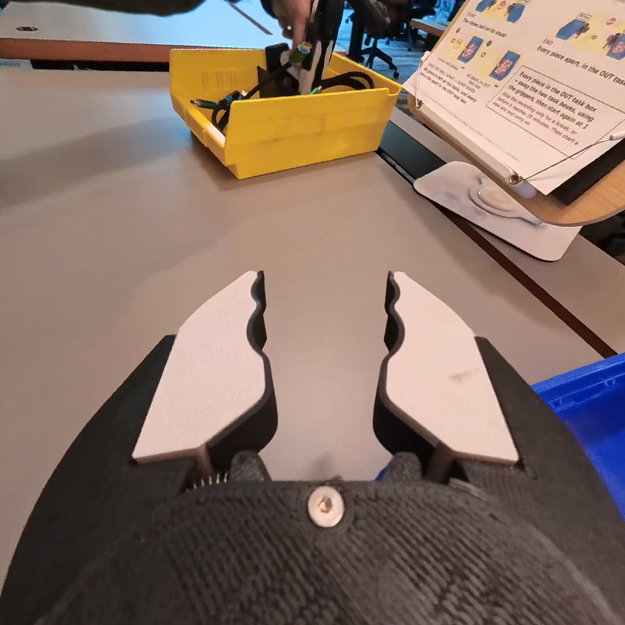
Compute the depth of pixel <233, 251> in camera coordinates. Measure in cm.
Around 33.4 cm.
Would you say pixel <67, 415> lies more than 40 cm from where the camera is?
No.
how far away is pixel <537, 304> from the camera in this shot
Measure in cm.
Around 32.8 cm.
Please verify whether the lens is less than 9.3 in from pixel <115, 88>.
No.
